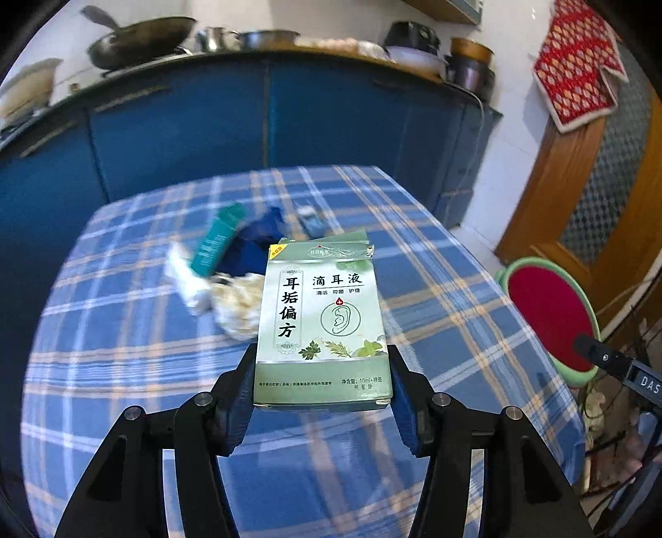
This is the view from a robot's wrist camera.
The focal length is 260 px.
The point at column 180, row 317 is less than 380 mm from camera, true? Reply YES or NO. YES.
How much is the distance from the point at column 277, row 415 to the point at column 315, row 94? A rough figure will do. Around 629 mm.
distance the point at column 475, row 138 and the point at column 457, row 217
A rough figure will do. Around 514 mm.
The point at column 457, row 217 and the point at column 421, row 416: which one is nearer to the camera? The point at column 421, row 416.
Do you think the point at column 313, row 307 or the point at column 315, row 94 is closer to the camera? The point at column 313, row 307.
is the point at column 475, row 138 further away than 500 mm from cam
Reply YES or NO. YES.
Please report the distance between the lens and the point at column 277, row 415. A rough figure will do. Around 153 mm.
